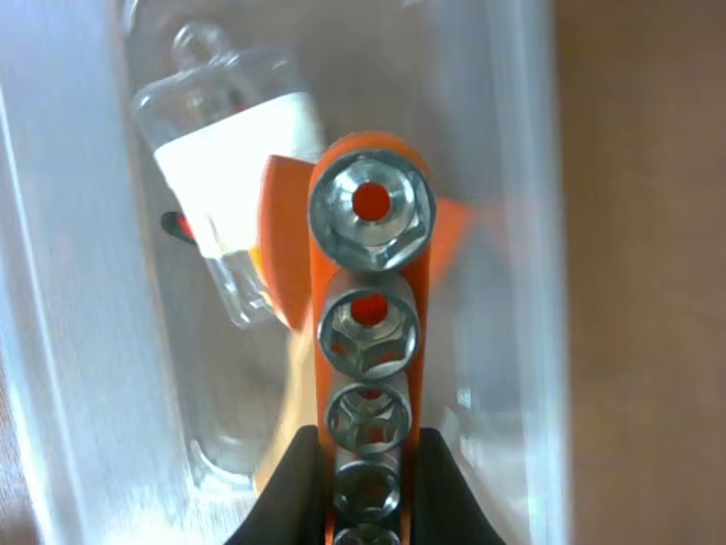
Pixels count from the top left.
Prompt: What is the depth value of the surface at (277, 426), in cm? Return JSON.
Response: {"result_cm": 27.1}

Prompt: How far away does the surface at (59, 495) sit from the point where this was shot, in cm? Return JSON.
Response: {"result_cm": 27.0}

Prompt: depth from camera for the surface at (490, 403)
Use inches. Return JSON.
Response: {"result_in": 11.0}

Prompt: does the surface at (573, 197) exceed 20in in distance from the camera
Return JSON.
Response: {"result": false}

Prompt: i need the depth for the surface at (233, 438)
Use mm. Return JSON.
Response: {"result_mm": 272}

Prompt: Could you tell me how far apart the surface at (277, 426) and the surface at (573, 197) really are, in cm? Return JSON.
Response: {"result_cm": 20.6}

